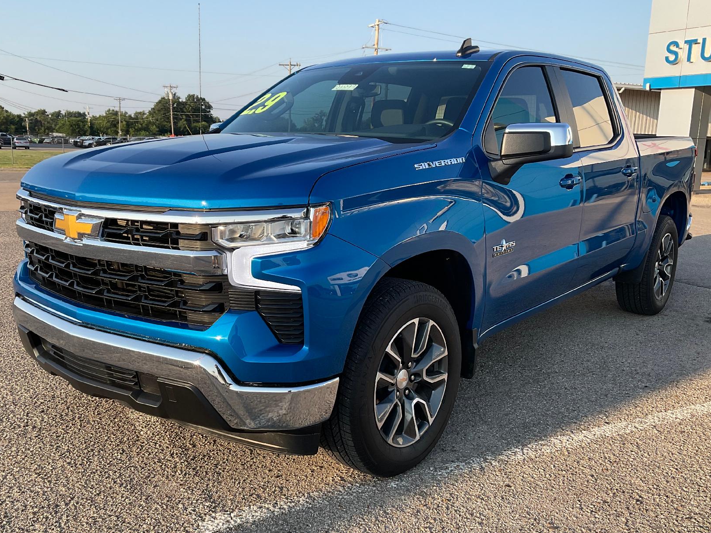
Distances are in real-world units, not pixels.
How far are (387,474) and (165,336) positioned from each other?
1138mm

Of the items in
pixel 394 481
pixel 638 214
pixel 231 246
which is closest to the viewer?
pixel 231 246

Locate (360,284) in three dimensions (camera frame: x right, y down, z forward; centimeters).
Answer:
(2, 7, 256)

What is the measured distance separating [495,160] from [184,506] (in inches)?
84.9

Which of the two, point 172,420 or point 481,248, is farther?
point 481,248

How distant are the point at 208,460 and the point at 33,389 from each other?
53.9 inches

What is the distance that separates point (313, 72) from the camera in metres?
4.48

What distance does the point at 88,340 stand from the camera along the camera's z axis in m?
2.61

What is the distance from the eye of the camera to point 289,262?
93.8 inches

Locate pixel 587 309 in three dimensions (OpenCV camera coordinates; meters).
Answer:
(2.01, 0.38, 5.94)

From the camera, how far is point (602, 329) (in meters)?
5.32

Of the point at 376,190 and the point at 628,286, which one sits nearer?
the point at 376,190

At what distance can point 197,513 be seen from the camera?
2627mm

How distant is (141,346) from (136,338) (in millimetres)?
59

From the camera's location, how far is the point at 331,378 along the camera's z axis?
8.29 ft

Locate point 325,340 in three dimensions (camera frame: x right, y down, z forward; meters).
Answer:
(-0.11, 0.27, 2.46)

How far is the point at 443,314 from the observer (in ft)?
9.99

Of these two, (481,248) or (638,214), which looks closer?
(481,248)

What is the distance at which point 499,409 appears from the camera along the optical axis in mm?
3722

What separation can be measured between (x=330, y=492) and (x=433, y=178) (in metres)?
1.42

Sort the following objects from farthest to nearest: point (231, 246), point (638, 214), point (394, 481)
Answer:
point (638, 214), point (394, 481), point (231, 246)

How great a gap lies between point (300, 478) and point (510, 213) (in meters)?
1.67

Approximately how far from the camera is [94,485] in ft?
9.18
